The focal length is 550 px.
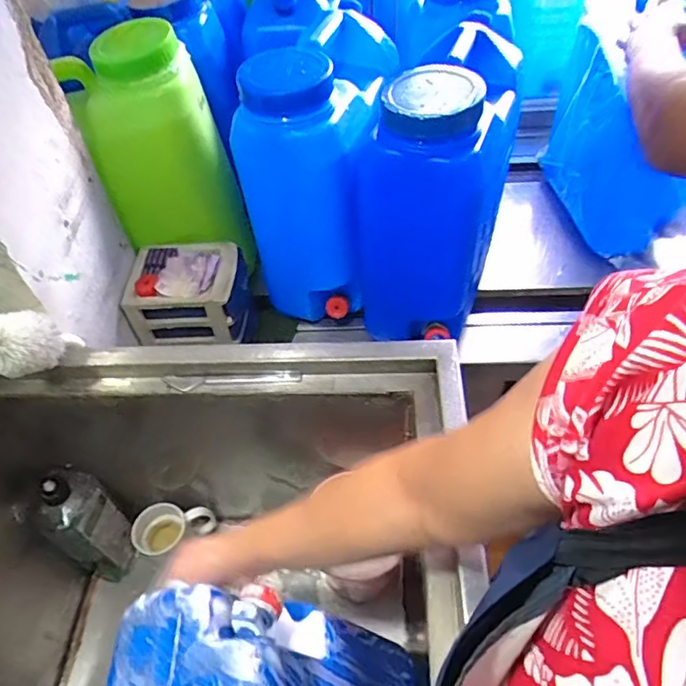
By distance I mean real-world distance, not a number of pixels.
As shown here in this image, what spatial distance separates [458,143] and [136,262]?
0.559 meters

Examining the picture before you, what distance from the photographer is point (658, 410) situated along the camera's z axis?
0.215 metres

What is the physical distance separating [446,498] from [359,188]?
19.60 inches

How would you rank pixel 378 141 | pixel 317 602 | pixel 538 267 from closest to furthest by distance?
1. pixel 378 141
2. pixel 317 602
3. pixel 538 267

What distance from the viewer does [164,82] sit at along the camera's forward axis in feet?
2.533

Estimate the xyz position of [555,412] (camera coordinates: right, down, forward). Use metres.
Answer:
(0.102, 0.033, 0.266)

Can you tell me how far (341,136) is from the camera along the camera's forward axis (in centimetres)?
70.9

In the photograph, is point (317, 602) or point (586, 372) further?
point (317, 602)

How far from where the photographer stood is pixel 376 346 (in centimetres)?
62.9

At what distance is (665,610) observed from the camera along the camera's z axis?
203mm

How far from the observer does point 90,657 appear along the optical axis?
81.8cm

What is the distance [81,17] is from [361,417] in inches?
32.70

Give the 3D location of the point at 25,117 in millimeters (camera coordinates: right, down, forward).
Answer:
(-365, -260, 638)

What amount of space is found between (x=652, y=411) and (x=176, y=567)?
47.0 centimetres

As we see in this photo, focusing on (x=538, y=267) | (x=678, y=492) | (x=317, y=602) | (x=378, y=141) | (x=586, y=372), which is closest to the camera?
(x=678, y=492)

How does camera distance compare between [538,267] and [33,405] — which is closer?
[33,405]

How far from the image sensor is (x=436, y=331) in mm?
892

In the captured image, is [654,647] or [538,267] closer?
[654,647]

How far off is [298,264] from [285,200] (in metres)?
0.124

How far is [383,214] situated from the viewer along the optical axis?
77.6cm

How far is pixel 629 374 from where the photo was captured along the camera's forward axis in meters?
0.227

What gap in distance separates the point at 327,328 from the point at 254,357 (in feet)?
1.195

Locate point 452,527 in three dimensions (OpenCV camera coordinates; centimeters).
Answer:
(7.4, 12.4, 37.4)
